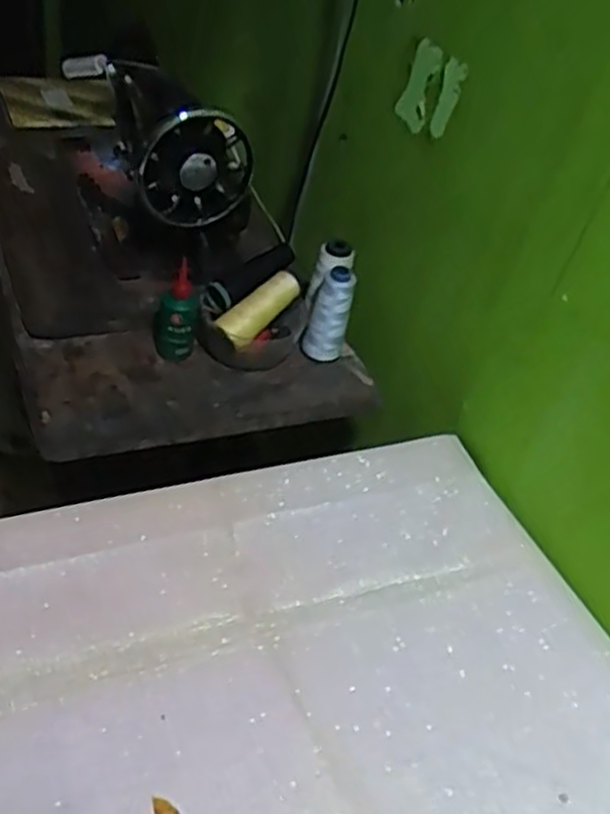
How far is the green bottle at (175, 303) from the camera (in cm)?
84.7
